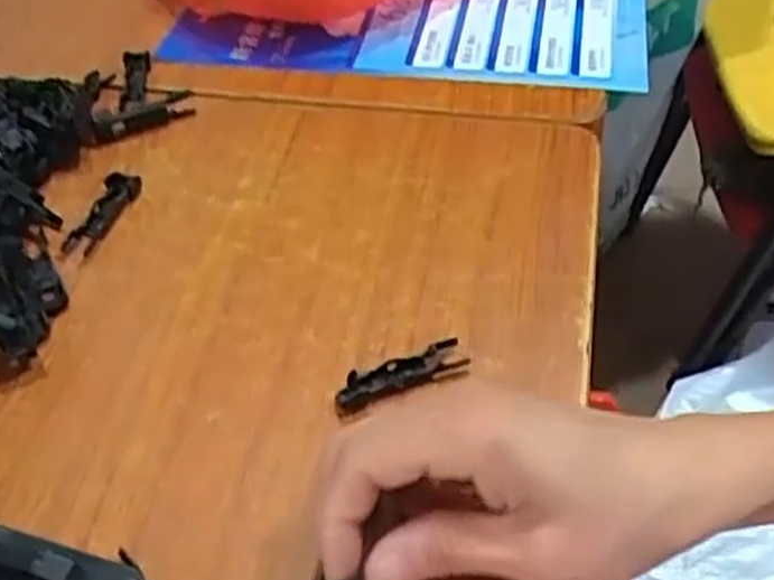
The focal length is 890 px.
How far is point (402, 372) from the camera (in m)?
0.35
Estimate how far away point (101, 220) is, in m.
0.43
